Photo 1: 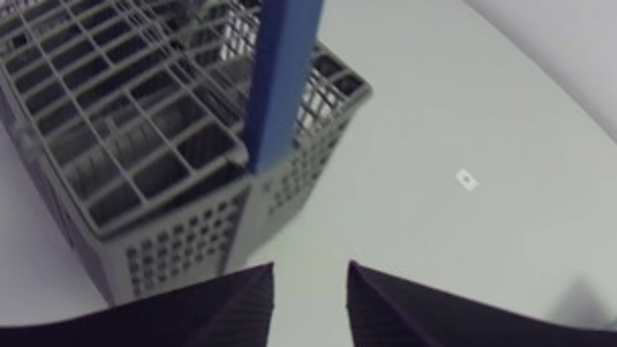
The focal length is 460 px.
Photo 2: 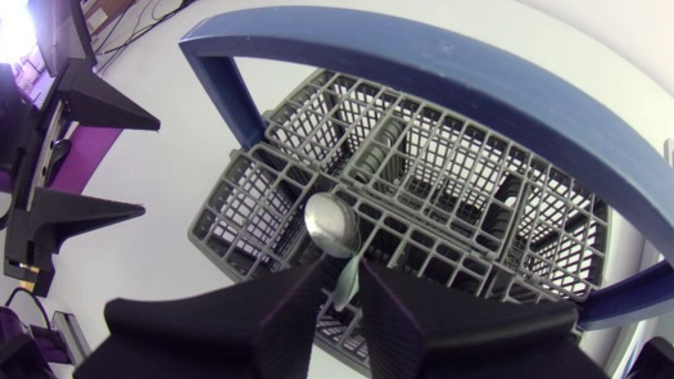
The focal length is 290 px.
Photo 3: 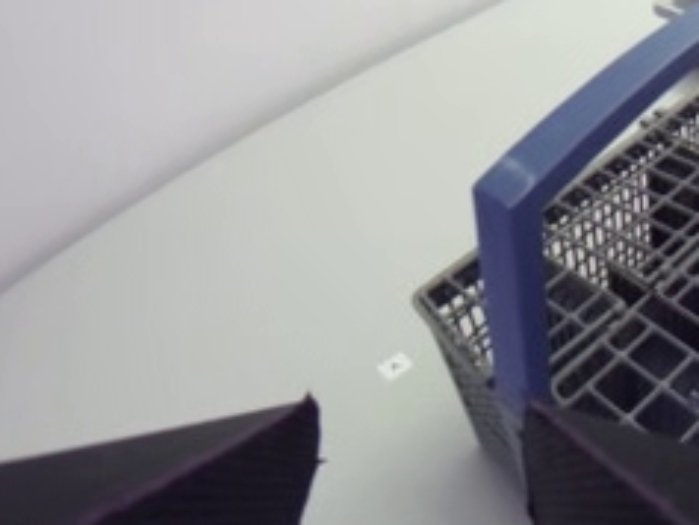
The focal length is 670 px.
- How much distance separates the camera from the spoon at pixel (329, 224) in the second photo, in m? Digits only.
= 0.126
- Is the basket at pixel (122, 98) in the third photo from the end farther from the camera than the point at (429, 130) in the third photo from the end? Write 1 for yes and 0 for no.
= 0
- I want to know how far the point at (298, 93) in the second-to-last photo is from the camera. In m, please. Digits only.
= 0.186
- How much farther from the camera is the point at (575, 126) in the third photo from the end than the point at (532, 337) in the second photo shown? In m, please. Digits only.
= 0.440
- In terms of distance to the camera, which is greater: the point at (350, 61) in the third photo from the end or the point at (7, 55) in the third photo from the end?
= point at (350, 61) in the third photo from the end
